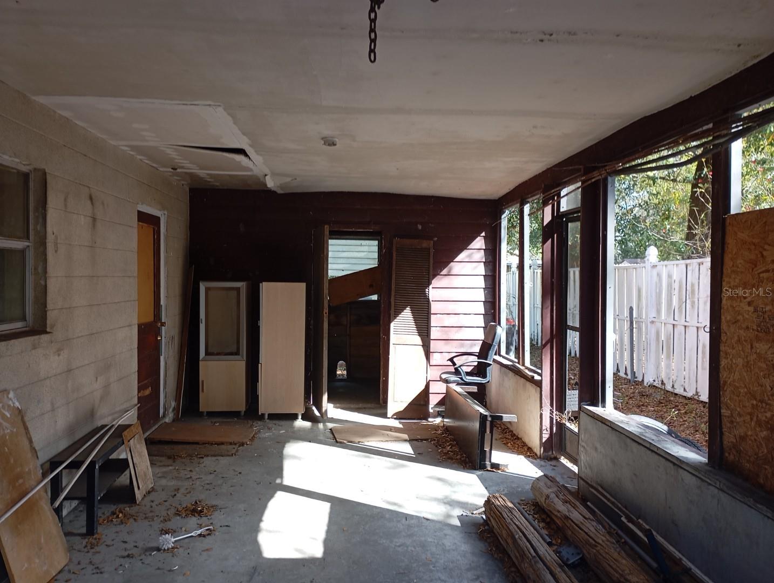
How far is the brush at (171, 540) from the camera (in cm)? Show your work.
Edge pixels: (158, 539), (214, 529)
Actual size across the view ≈ 32.5 cm
Size in pixels = √((214 − 158)² + (539 − 529)²) = 57 px
Focal length ≈ 630 px
Depth = focal length × actual size ÷ size in pixels = 630 × 32.5 ÷ 57 = 359.2 cm
